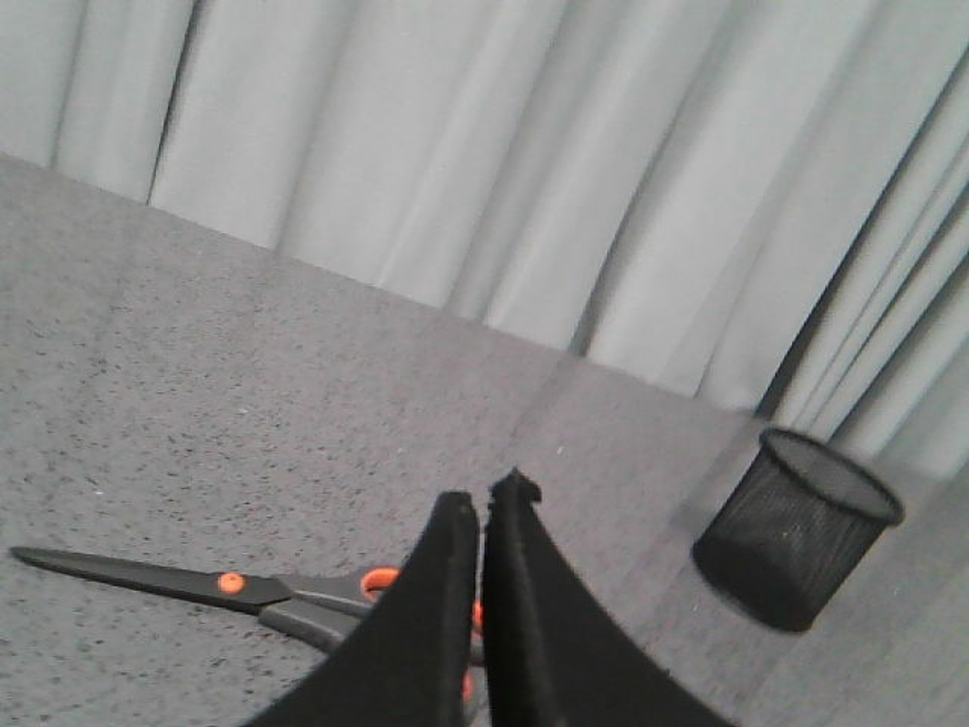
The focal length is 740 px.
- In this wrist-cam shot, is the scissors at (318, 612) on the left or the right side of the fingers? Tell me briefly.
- Left for the scissors at (318, 612).
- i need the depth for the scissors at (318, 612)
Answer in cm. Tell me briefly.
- The camera is 30.9 centimetres from the scissors at (318, 612).
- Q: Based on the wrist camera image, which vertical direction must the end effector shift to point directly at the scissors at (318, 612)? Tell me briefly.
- I'd say down.
